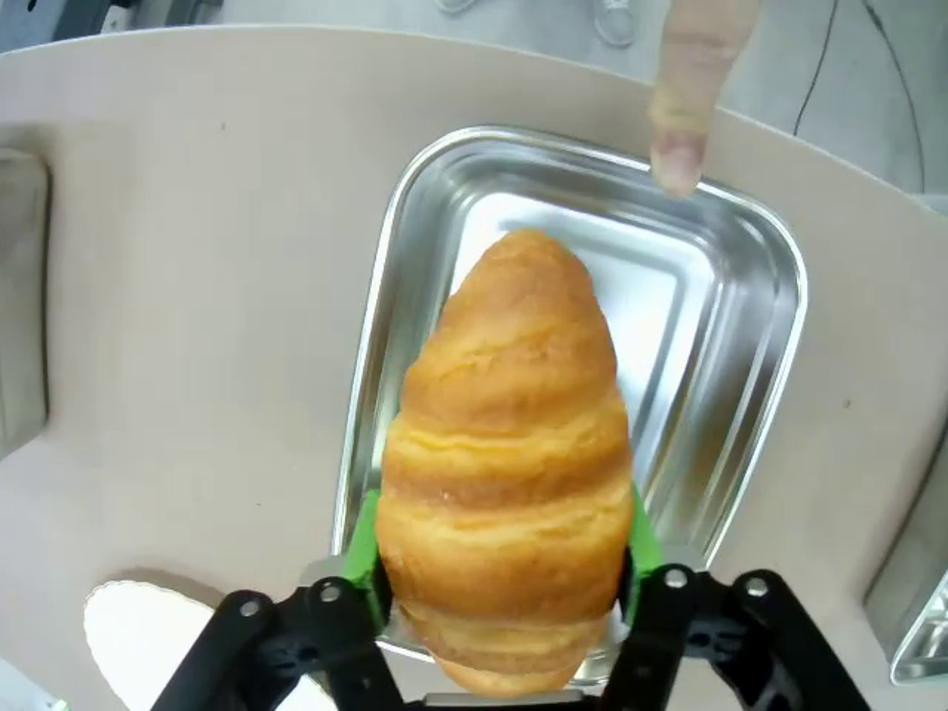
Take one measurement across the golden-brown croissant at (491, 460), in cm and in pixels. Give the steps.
Physical size ~ 5.5 cm
Endpoints: (384, 450), (631, 473)
Size in pixels = sqrt((631 - 384)**2 + (473 - 450)**2) = 248 px
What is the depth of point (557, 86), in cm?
17.9
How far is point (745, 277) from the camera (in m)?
0.170
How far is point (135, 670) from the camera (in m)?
0.292
